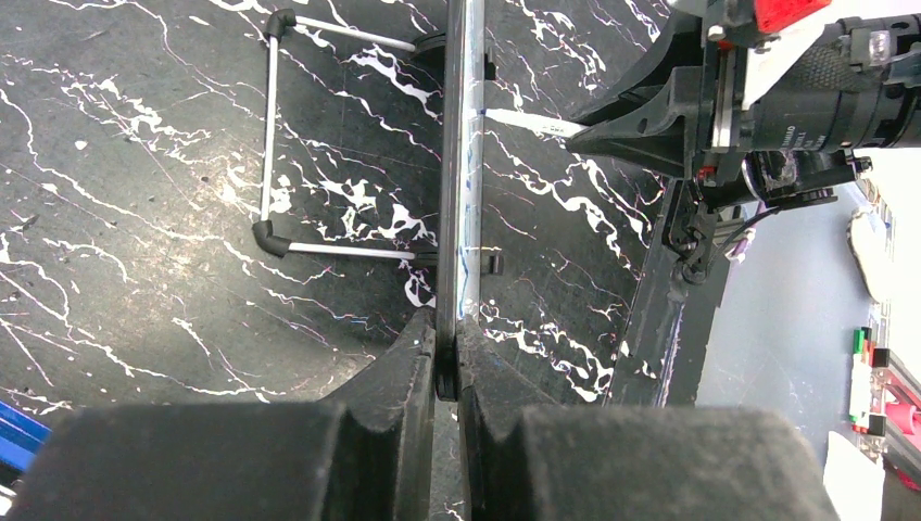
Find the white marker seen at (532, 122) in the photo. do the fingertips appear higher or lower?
lower
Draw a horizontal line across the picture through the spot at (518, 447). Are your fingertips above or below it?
above
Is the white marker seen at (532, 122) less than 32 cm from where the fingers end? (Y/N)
Y
